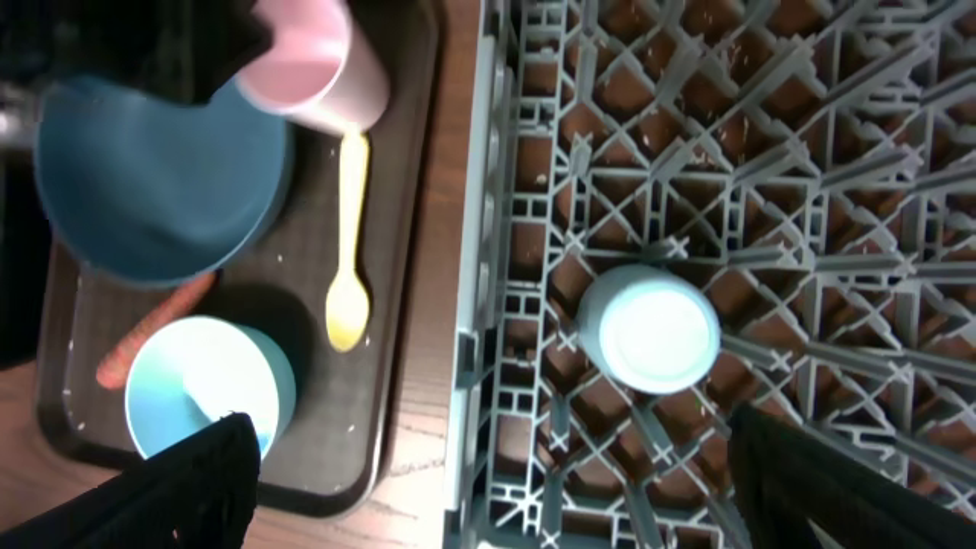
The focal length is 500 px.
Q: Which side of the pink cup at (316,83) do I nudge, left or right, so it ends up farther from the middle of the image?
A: right
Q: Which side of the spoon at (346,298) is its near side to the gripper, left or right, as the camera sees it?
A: right
